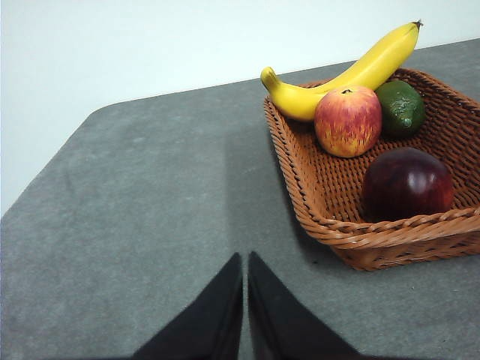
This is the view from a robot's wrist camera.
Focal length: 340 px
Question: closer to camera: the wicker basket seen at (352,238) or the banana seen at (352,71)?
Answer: The wicker basket

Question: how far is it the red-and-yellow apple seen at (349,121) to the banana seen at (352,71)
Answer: Roughly 3.9 in

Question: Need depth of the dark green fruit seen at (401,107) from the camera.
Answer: Roughly 14.2 in

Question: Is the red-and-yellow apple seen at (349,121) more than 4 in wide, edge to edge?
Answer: No

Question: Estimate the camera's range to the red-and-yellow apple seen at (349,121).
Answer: Roughly 13.4 in

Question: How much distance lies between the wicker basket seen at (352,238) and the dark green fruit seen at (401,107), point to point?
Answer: Roughly 8.5 in

